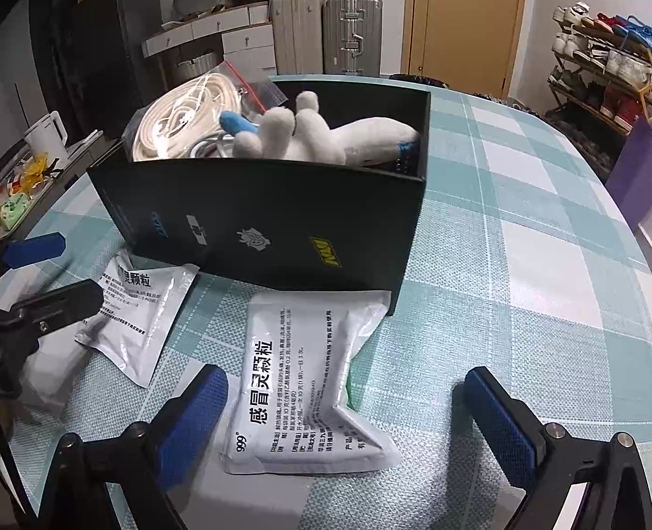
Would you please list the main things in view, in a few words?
Box, sachets, coiled cable, soft toy, table, shoes, suitcase
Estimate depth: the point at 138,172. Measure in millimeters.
108 mm
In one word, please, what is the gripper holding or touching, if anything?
Nothing
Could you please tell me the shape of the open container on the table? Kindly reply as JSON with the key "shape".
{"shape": "rectangular"}
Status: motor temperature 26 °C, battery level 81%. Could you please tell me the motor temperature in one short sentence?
The motor temperature is 26 °C.
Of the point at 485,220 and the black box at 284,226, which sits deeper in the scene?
the point at 485,220
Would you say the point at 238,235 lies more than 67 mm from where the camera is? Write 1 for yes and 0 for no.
1
